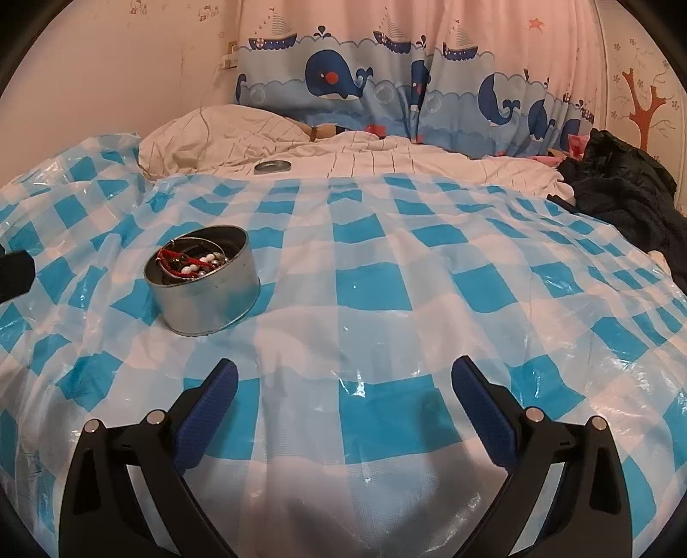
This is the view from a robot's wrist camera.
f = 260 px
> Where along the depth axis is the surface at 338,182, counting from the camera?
20.1 inches
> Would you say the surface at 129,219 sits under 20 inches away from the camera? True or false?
True
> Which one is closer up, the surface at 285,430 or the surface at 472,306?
The surface at 285,430
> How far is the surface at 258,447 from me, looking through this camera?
4.1 inches
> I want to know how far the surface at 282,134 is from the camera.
34.0 inches
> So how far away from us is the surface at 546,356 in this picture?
6.0 inches
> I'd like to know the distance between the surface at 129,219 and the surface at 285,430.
14.3 inches
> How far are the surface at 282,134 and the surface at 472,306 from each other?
37.7 inches
